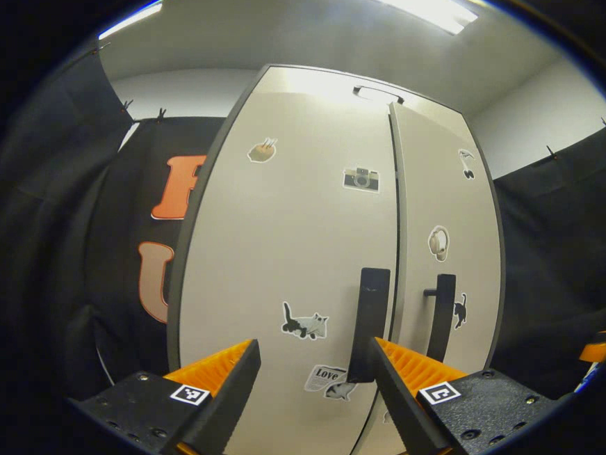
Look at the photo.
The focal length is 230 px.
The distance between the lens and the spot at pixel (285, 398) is 18.7 centimeters.
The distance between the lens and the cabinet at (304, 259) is 24.6 centimeters.
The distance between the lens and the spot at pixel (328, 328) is 22.0 centimeters.
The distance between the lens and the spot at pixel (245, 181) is 27.6 centimeters.
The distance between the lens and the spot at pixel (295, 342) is 21.3 centimeters.
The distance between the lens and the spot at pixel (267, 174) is 28.1 centimeters.
